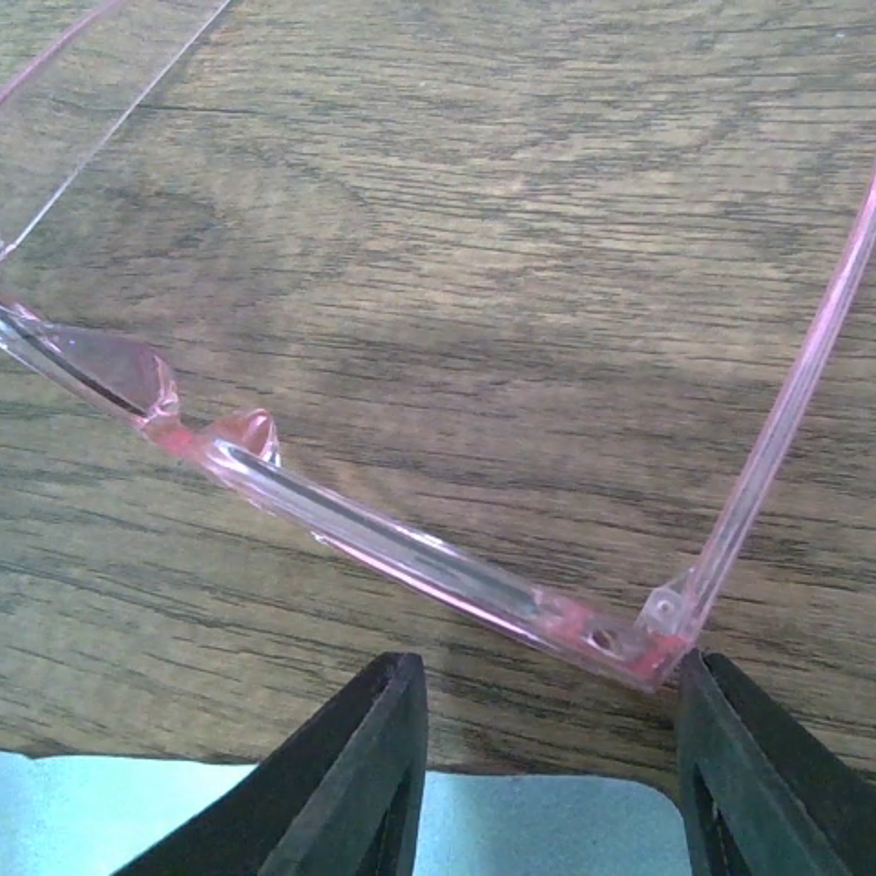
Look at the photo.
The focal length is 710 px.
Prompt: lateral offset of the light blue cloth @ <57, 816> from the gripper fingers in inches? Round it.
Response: 3 to the left

